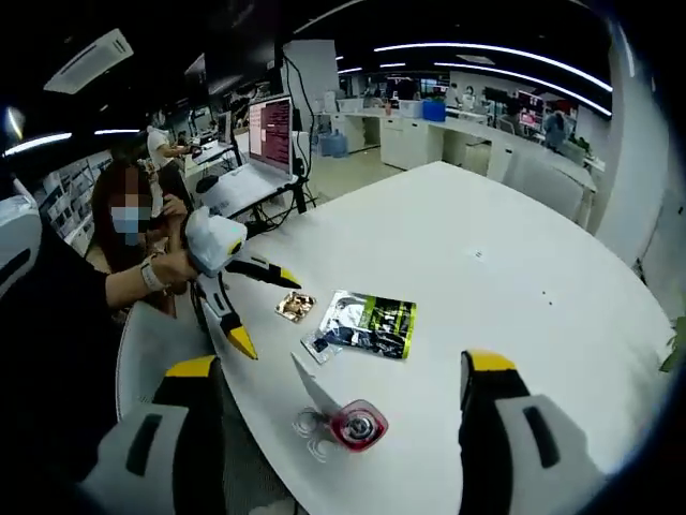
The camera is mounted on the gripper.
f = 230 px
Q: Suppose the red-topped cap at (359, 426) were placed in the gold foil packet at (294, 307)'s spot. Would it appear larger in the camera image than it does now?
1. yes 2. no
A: 2
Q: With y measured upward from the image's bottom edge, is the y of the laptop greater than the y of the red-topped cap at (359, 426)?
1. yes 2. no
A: 1
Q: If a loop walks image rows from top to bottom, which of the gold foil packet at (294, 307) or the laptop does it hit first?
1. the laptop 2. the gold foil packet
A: 1
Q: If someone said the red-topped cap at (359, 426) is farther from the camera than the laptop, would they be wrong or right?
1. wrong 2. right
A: 1
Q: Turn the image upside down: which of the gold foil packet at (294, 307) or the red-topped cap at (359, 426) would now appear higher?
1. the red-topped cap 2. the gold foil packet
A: 1
